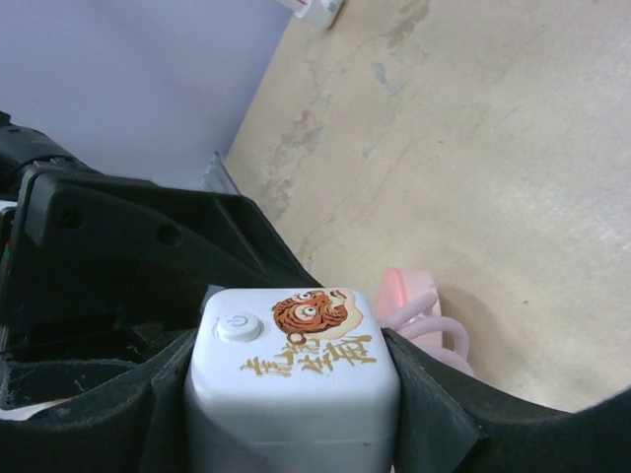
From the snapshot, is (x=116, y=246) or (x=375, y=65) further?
(x=375, y=65)

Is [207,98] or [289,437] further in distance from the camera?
[207,98]

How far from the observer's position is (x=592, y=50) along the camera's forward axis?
0.311 meters

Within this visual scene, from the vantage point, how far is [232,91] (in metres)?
0.733

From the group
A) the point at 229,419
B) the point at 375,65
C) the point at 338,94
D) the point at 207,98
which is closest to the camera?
the point at 229,419

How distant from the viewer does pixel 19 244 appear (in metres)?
0.140

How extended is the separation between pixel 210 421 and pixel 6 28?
2.287 feet

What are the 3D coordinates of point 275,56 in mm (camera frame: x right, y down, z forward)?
(-66, -294, 699)

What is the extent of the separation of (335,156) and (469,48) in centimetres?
18.6

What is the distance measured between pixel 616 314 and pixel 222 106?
0.648 meters

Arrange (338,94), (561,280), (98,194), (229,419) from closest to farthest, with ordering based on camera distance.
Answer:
(229,419)
(98,194)
(561,280)
(338,94)

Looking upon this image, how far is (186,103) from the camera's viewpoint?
714 mm

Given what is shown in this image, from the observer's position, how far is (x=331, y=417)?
0.305 feet

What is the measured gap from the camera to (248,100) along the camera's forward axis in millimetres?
753

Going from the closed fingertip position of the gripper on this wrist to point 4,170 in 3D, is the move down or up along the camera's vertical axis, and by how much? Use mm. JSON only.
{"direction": "up", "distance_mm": 61}

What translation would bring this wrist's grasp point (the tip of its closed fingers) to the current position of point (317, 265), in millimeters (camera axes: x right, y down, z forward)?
(10, 6, 357)

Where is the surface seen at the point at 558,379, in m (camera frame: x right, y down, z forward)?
(0.159, 0.094, 0.284)

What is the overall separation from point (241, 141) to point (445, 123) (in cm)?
42.4

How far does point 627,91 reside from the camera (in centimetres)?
28.7

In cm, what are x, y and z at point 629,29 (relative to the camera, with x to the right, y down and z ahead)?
(21.1, -14.0, 29.4)

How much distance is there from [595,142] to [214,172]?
60.9 cm

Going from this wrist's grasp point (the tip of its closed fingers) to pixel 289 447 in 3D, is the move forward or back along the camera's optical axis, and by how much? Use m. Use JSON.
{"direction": "back", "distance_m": 0.051}

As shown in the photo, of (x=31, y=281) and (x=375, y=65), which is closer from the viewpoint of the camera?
(x=31, y=281)

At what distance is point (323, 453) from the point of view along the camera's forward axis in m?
0.097

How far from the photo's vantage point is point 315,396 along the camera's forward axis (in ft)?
0.305

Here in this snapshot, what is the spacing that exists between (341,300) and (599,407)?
9.3 centimetres

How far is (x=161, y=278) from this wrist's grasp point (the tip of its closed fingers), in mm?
75
